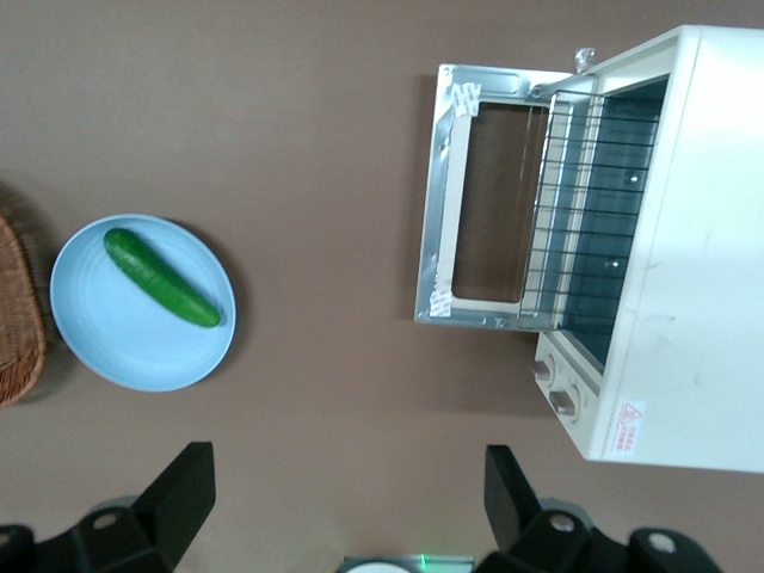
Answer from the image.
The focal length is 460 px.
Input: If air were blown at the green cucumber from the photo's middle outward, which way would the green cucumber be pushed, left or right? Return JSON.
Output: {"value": "left"}
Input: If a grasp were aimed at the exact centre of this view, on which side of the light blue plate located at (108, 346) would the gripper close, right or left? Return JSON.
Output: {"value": "right"}
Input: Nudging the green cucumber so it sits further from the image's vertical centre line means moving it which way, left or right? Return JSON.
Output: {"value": "left"}
